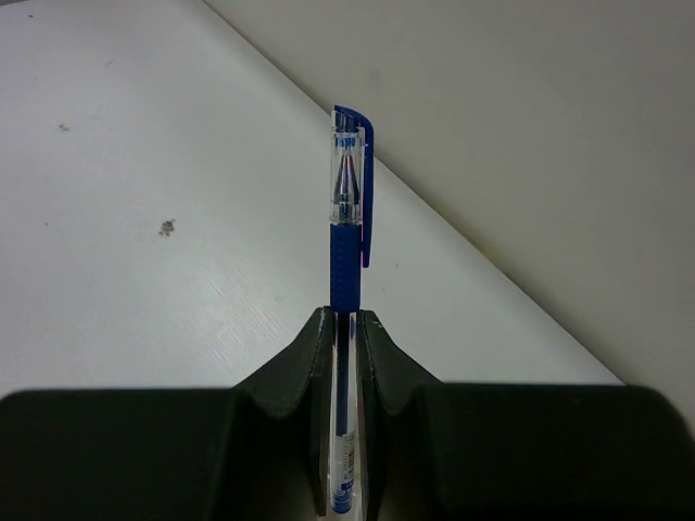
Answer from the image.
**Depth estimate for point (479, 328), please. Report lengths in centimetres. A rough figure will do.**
Approximately 43 centimetres.

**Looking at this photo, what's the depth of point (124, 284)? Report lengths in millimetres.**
The camera is 402 millimetres from point (124, 284).

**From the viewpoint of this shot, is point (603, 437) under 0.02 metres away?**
no

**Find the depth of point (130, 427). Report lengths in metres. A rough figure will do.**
Somewhere near 0.03 metres.

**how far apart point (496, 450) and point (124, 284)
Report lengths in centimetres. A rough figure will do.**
It's about 43 centimetres.

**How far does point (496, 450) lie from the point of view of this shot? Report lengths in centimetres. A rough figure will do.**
About 3 centimetres from the camera.

